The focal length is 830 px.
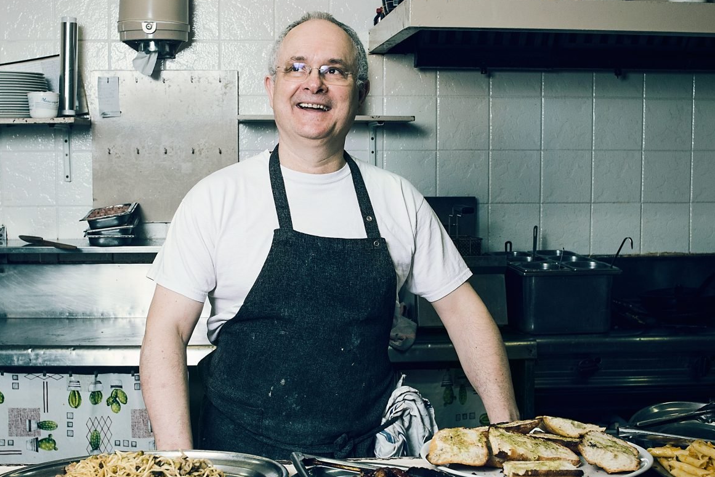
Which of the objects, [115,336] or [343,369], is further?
[115,336]

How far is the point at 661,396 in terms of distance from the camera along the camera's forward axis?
3265 mm

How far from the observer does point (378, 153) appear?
3661mm

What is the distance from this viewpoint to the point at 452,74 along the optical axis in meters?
3.68

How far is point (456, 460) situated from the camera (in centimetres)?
134

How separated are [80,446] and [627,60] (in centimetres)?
280

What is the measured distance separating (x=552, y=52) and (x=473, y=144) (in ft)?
1.69

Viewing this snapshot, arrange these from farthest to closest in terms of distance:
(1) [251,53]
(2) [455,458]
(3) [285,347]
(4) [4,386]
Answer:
(1) [251,53] → (4) [4,386] → (3) [285,347] → (2) [455,458]

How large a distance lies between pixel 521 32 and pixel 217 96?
131cm

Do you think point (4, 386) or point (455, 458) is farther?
point (4, 386)

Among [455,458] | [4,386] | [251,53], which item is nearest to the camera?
[455,458]

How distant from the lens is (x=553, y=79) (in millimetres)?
3754

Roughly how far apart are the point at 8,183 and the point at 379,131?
1.63 meters

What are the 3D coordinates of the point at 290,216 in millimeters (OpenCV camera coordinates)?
(-163, -54, 1994)

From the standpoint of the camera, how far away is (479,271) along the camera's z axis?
3155mm

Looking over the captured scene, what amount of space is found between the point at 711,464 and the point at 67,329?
255 centimetres

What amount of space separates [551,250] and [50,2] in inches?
96.7

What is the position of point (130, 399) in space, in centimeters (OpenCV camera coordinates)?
(-84, 60, 304)

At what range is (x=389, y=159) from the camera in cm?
368

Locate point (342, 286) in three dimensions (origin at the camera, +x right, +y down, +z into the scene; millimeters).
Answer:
(-36, 114, 1976)

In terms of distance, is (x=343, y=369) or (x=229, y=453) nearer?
(x=229, y=453)

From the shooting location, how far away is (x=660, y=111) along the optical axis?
385cm

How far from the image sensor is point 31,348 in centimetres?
292
